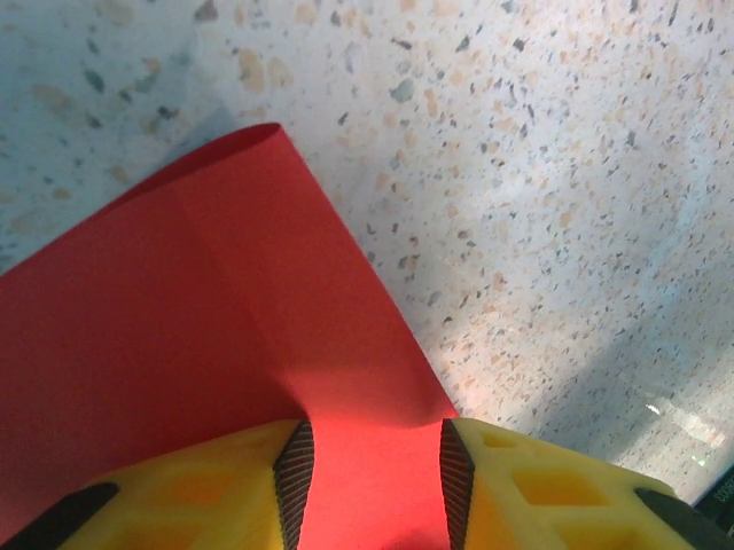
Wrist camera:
### Calculate the distance from the spot at pixel (668, 202) to the red sheet at (229, 332).
Options: 0.133 m | 0.062 m
0.133 m

### Next: the spot at pixel (668, 202) or the spot at pixel (301, 433), which is closer to the camera?
Options: the spot at pixel (301, 433) | the spot at pixel (668, 202)
the spot at pixel (301, 433)

### Of the two, the spot at pixel (395, 448) and the spot at pixel (187, 399), which one is farther back?
Options: the spot at pixel (187, 399) | the spot at pixel (395, 448)
the spot at pixel (395, 448)

### distance from the spot at pixel (189, 399) to the spot at pixel (301, 433)?
0.023 m

### What is the depth value of the red sheet at (229, 332)?
Options: 0.025 m | 0.043 m | 0.073 m
0.073 m

